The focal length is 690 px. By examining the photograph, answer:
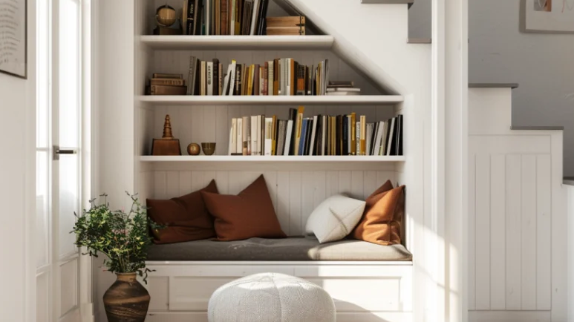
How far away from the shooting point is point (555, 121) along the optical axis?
4567 millimetres

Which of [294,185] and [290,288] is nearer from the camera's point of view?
[290,288]

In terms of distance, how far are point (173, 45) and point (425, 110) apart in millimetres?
1608

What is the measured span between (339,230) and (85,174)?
147 centimetres

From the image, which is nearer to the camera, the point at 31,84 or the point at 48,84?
the point at 31,84

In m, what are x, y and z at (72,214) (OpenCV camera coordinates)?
(-1.13, 0.28, 3.65)

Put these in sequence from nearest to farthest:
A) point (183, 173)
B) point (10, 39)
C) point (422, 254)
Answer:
point (10, 39), point (422, 254), point (183, 173)

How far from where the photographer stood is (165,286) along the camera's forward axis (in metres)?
3.95

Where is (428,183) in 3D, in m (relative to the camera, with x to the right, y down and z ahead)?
(0.79, 0.13, 3.87)

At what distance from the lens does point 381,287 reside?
12.9 ft

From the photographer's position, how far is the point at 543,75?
180 inches

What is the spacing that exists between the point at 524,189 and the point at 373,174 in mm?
995

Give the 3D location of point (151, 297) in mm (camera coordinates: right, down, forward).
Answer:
(-770, 777, 3949)

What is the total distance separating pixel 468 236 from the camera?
3849 millimetres

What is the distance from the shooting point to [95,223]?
3.53m

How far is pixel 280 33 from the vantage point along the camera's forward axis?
4167 millimetres

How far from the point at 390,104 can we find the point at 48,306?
2.42 meters

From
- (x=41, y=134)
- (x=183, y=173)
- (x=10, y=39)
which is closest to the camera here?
(x=10, y=39)

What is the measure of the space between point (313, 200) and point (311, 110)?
59 cm

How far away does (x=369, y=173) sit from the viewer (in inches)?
178

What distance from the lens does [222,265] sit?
12.9 feet

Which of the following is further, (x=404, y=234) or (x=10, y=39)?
(x=404, y=234)

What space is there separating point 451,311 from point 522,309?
47 centimetres
